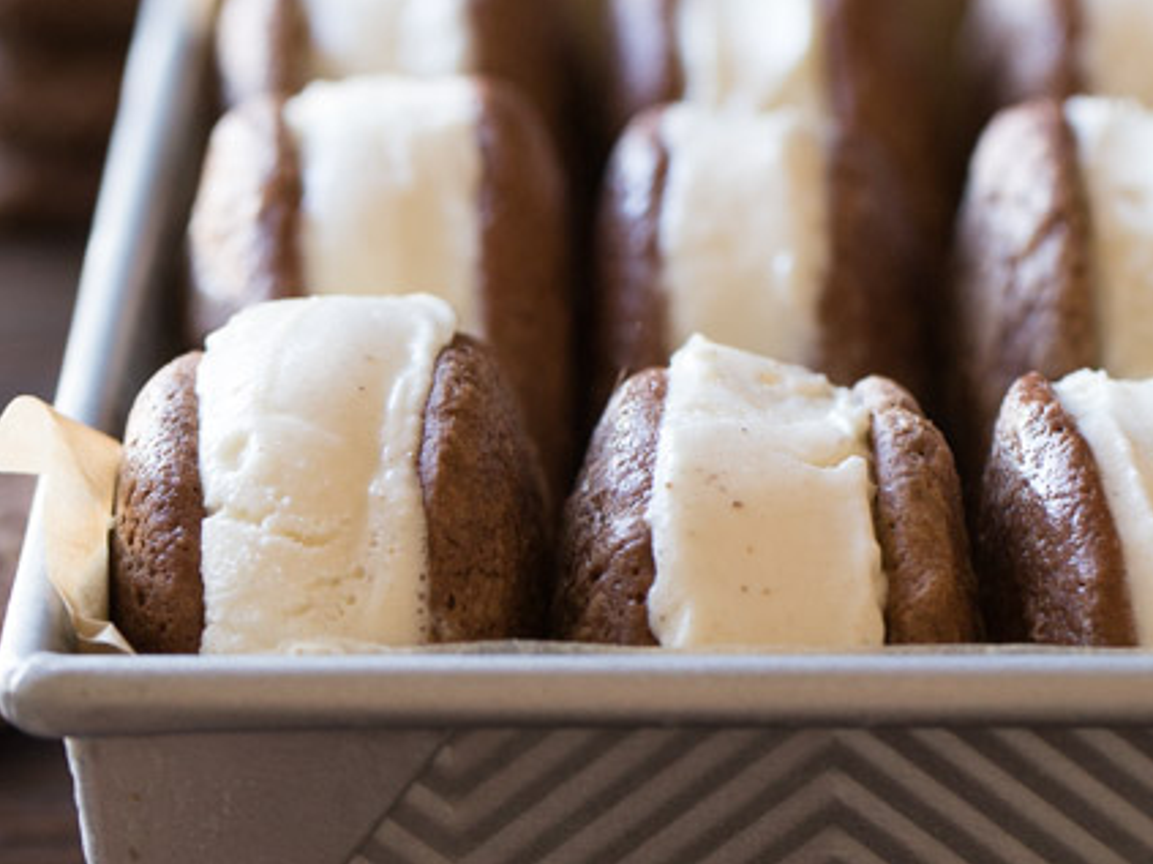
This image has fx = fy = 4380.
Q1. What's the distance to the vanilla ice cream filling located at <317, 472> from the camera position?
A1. About 57.6 cm.

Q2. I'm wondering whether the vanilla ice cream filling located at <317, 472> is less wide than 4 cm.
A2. Yes.

